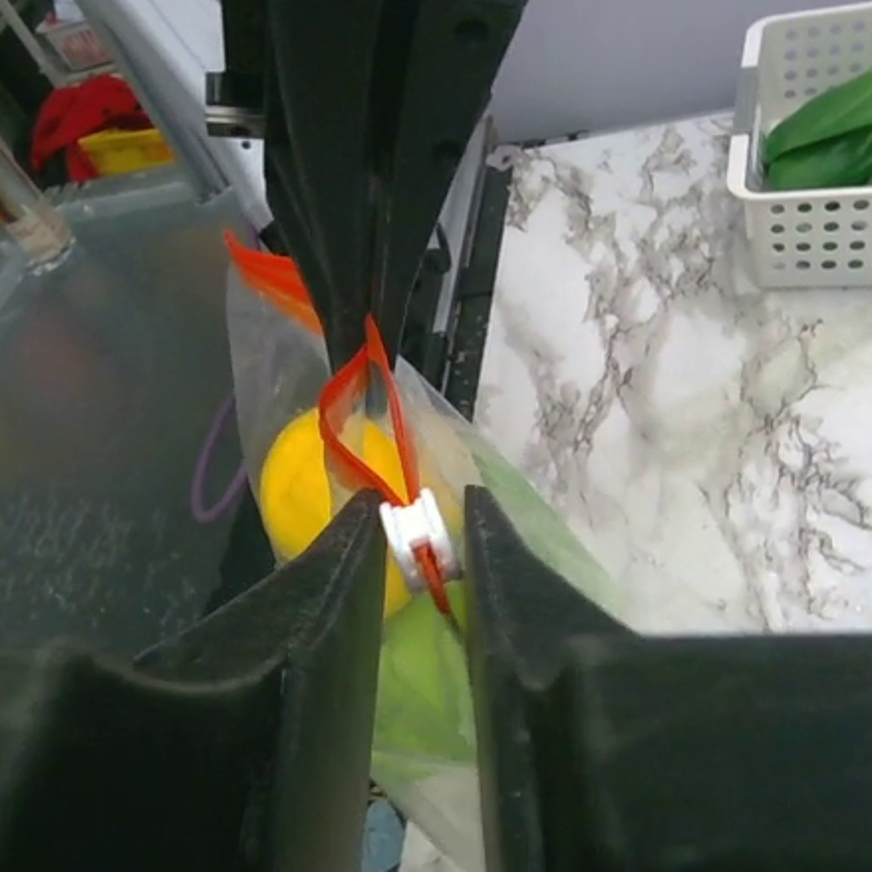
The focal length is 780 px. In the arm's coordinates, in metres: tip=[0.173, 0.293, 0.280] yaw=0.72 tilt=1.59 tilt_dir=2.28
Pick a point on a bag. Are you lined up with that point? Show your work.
Bag: pixel (306, 465)
Going straight down, the gripper lands at: (603, 827)
Error right in the image ≈ -0.066 m
Error up in the image ≈ 0.075 m
Image right, in the arm's axes = (cos(yaw), sin(yaw)) = (cos(0.72), sin(0.72)) = (0.752, 0.659)
Image up, in the arm's axes = (-sin(yaw), cos(yaw)) = (-0.659, 0.752)
Move = error right × image right + error up × image up = -0.066 × (0.752, 0.659) + 0.075 × (-0.659, 0.752) = (-0.099, 0.013) m
New position = tip + move = (0.173, 0.293) + (-0.099, 0.013) = (0.074, 0.306) m
Distance to move = √((-0.099)² + 0.013²) = 0.100 m
Lined up (within 0.02 m)? 0.100 ≥ 0.02, so no
